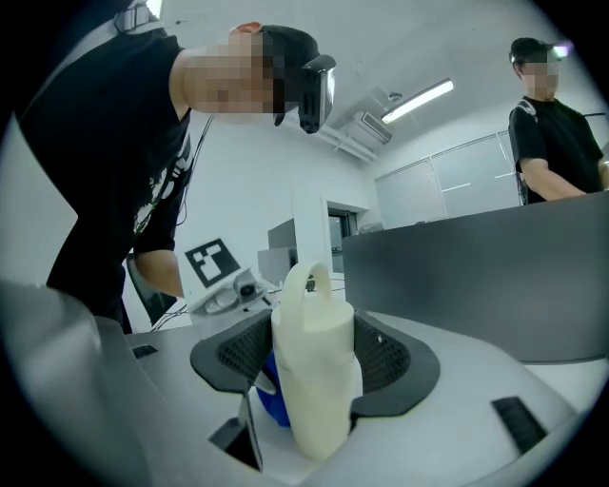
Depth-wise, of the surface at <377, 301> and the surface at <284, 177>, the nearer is the surface at <377, 301>.
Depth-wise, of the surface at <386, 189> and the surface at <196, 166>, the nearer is the surface at <196, 166>.
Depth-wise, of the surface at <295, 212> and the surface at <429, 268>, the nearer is the surface at <429, 268>.
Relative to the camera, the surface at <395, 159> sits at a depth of 2.2 metres.
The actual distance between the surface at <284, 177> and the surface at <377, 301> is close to 2.0 metres.
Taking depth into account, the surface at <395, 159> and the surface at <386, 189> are 0.6 metres apart.
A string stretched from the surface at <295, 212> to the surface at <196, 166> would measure 1.4 metres.
